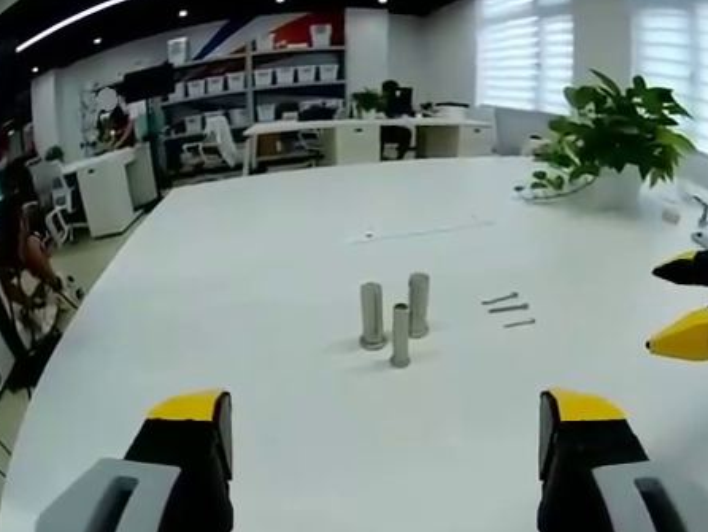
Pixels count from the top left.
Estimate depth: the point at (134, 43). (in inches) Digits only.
146.7
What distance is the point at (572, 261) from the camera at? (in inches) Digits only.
17.5
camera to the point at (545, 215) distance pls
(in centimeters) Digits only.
62.5
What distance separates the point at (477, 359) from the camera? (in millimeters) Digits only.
295
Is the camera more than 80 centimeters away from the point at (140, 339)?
Nope.
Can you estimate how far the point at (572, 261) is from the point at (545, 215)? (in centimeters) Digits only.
21.7
